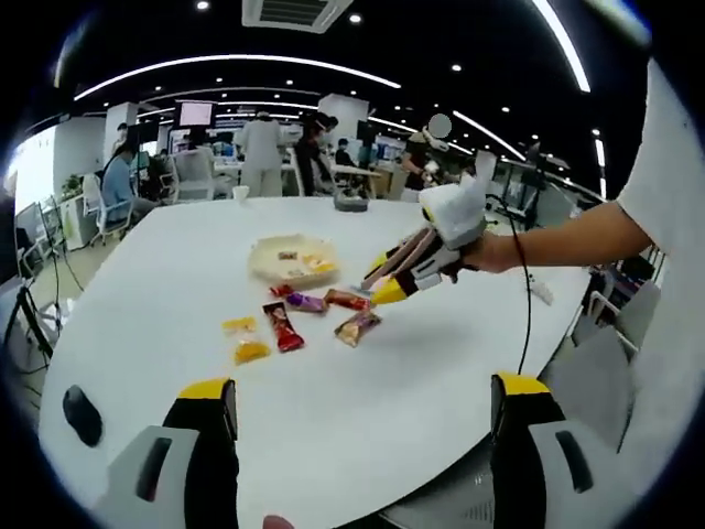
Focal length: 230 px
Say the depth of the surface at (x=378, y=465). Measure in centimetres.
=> Looks like 18.2 cm.
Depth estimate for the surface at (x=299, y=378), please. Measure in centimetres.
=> It's 27.0 cm away.
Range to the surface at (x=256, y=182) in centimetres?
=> Approximately 213.5 cm.
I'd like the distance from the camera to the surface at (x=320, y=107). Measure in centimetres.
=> Roughly 483.7 cm.
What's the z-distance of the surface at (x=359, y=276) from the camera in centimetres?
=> Estimated at 52.4 cm.
